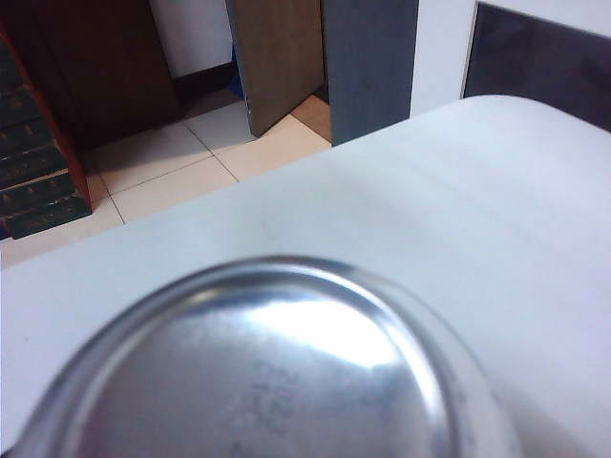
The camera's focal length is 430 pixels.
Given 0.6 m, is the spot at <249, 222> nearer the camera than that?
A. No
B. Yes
B
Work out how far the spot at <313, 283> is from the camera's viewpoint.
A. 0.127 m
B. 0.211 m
B
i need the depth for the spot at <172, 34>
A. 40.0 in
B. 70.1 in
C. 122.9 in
B
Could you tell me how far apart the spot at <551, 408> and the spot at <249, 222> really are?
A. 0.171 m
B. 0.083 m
A
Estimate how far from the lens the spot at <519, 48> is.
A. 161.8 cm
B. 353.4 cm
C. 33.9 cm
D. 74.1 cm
C
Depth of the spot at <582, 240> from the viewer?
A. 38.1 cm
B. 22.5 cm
B
